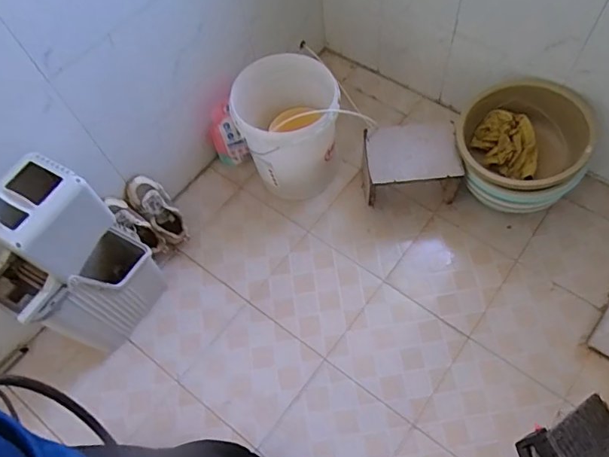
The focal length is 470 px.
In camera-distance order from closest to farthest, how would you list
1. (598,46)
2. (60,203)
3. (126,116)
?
1. (60,203)
2. (598,46)
3. (126,116)

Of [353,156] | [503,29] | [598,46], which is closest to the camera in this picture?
[598,46]

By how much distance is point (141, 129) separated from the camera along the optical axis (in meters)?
1.614

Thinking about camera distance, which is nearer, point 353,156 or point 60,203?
point 60,203

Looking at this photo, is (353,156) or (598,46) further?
(353,156)

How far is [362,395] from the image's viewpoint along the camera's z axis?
52.14 inches

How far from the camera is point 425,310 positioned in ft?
4.677

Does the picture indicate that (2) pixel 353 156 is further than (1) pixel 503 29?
Yes

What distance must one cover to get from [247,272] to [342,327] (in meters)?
0.366

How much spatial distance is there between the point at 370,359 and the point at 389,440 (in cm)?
22.1

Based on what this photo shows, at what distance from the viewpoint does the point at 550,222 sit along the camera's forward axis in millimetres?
1501

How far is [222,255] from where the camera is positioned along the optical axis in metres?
1.558

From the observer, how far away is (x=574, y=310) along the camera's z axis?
53.56 inches

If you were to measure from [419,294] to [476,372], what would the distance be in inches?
11.05

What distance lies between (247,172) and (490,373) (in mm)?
1054

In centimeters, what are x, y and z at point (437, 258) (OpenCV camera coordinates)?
(43.3, 9.8, 149.9)

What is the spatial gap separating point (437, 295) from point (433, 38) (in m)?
0.884

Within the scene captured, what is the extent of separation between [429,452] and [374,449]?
14.7 centimetres

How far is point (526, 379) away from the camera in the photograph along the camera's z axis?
4.258 feet

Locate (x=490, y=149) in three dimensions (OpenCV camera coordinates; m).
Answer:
(0.595, -0.252, 1.475)

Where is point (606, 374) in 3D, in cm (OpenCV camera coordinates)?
(85.3, 41.3, 126.7)

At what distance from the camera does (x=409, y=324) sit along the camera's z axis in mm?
1400

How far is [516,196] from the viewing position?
1.363 m
